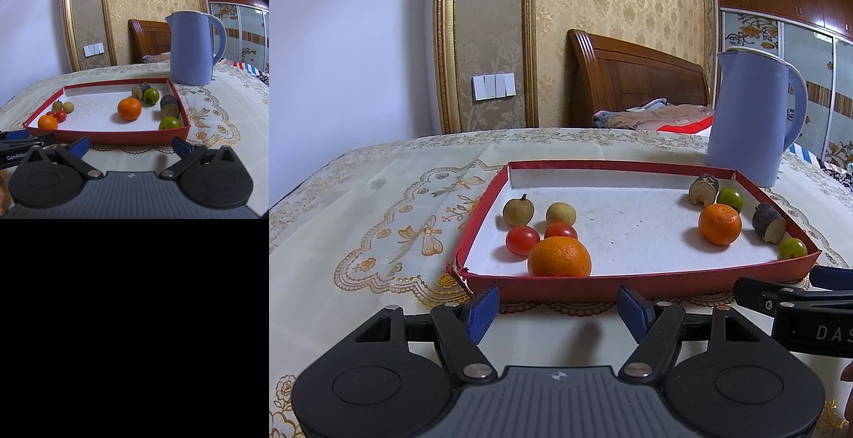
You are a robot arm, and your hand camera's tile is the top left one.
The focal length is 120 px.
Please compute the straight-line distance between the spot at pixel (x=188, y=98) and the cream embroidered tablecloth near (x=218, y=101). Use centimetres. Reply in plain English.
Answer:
Straight-line distance, the spot at pixel (x=188, y=98) to the cream embroidered tablecloth near (x=218, y=101): 8.2 cm.
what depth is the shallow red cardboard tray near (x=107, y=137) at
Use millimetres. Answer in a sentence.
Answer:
The depth of the shallow red cardboard tray near (x=107, y=137) is 171 mm.
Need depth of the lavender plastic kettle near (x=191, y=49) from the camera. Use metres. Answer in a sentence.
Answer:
The z-distance from the camera to the lavender plastic kettle near (x=191, y=49) is 0.303 m.
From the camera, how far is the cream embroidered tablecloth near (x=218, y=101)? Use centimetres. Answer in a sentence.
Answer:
Measured from the camera, the cream embroidered tablecloth near (x=218, y=101) is 25.1 cm away.
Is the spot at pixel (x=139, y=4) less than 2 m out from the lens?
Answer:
Yes.
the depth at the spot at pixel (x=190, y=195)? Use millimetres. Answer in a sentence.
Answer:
The spot at pixel (x=190, y=195) lies at roughly 37 mm from the camera.
